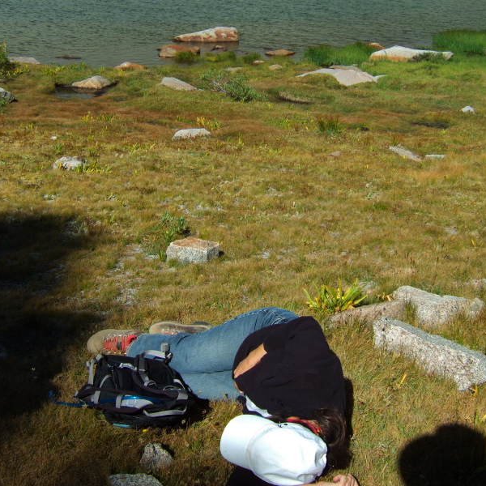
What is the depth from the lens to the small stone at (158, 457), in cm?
358.4
